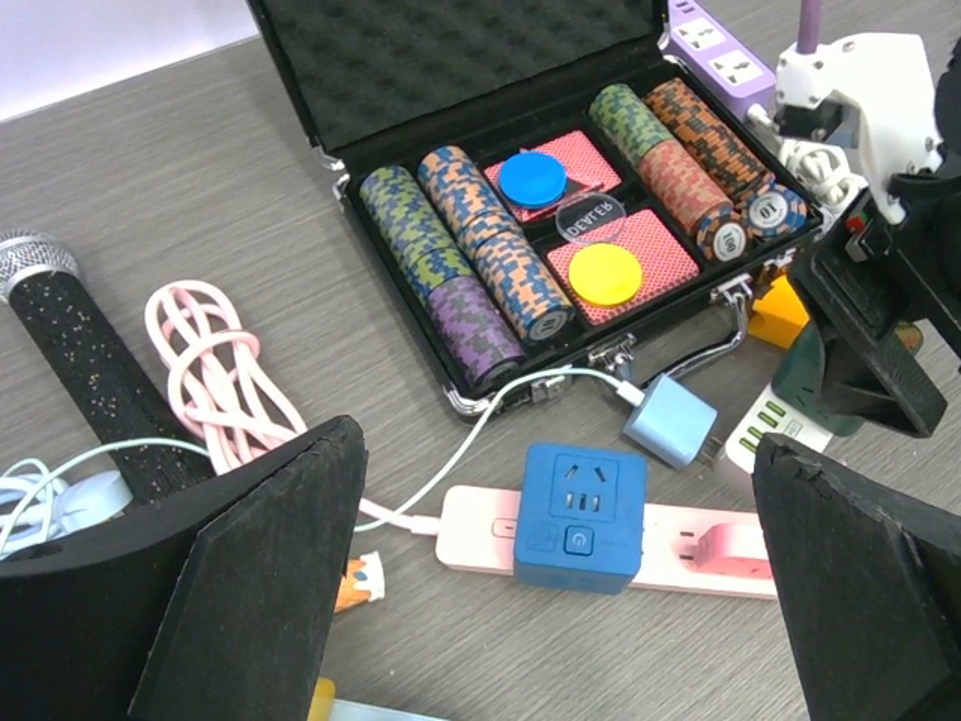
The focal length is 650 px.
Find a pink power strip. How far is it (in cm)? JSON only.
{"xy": [703, 544], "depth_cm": 33.4}
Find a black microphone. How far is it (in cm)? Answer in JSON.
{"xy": [27, 266], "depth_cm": 40.1}
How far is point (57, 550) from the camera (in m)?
0.074
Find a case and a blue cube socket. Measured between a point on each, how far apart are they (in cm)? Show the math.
Case: pixel (478, 75), depth ≈ 48.4 cm
Blue cube socket: pixel (580, 518), depth ≈ 30.4 cm
Offset across the image ≈ 29.7 cm
Depth offset = 48.4 - 30.4 = 18.0 cm
Total distance = √(offset across the image² + depth offset²) = √(29.7² + 18.0²) = 34.7 cm
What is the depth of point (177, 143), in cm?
50.9
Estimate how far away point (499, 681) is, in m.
0.349
